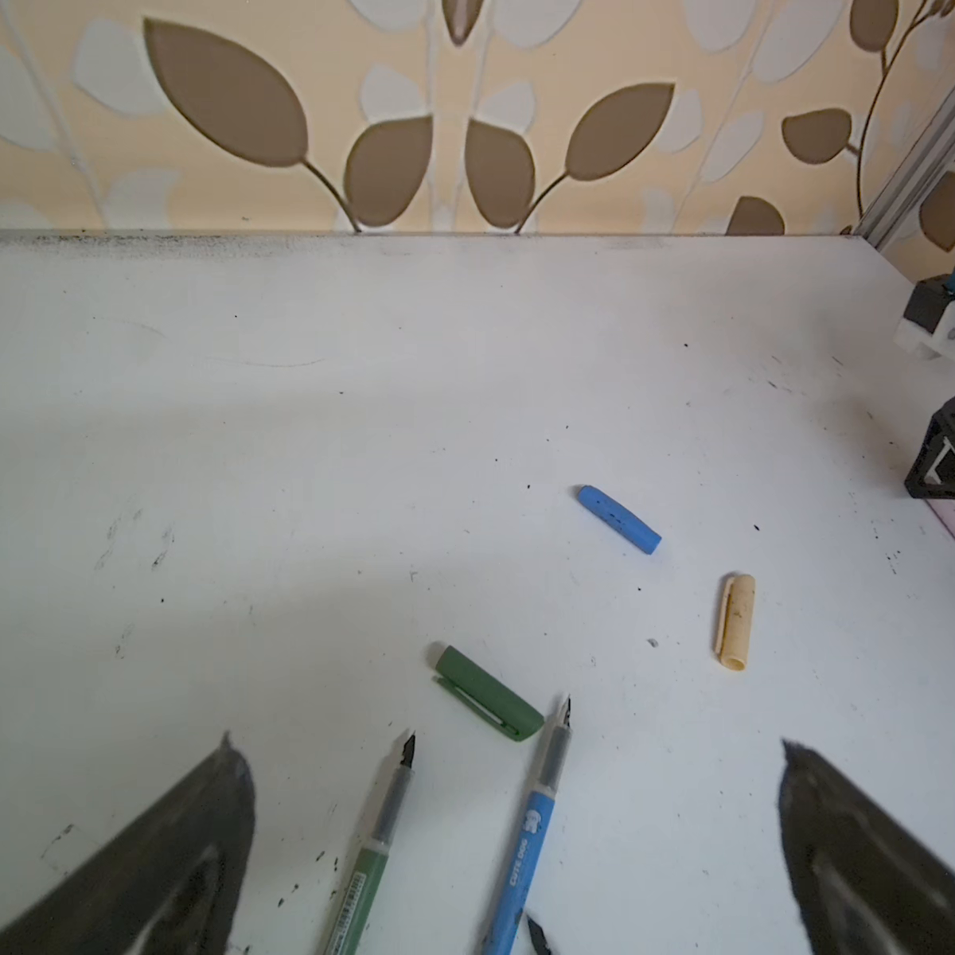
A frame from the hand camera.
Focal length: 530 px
Which should a helper touch first if told to work through the objects from left to right in this photo, the blue pen at (532,826) or the green pen at (378,834)? the green pen
Would a student be correct in claiming the camera is closer to the blue cap at (619,518) than to the green pen at (378,834)? no
Compared with the blue cap at (619,518), does the blue pen at (532,826) need the focus ring turned more toward minimum focus? yes
To stack the green pen at (378,834) on top of the blue cap at (619,518), which way across the picture must the green pen at (378,834) be moved, right or left? right
